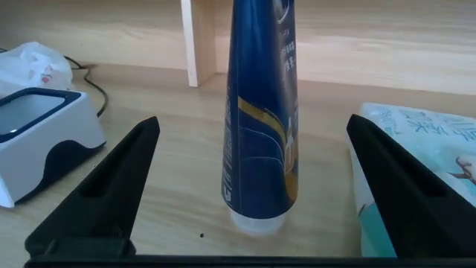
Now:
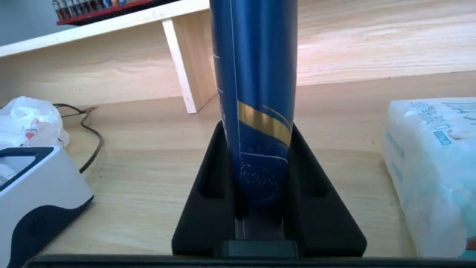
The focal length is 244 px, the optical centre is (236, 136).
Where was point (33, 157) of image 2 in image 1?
[63, 98]
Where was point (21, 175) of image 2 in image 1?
[55, 111]
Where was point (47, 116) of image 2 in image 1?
[58, 65]
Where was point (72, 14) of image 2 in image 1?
out of view
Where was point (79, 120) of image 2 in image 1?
[82, 74]
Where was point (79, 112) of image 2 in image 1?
[79, 67]
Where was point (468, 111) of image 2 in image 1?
[411, 117]
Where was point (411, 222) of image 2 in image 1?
[357, 188]
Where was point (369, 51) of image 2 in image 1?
[358, 60]
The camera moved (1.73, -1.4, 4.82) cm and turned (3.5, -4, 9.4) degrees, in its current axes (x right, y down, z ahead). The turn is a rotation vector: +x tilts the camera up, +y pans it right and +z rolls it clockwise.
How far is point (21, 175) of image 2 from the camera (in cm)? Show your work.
Match in image 1: (55, 111)
Lens distortion: small
Without the rotation = (55, 111) rotated by (-3.5, 4, -9.4) degrees = (80, 154)
Disparity in x = 80 - 21 = 59 px
Pixels from centre = 80 - 236 = -156 px
Depth = (focal length * move right - pixels from centre * move ahead) / disparity = (244 * 1.73 - (-156) * 4.82) / 59 = (422.12 - (-751.92)) / 59 = 1174.04 / 59 = 19.9 cm
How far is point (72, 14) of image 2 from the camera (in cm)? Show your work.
Match in image 1: out of view, so can't triangulate
Depth ~ 204.4 cm
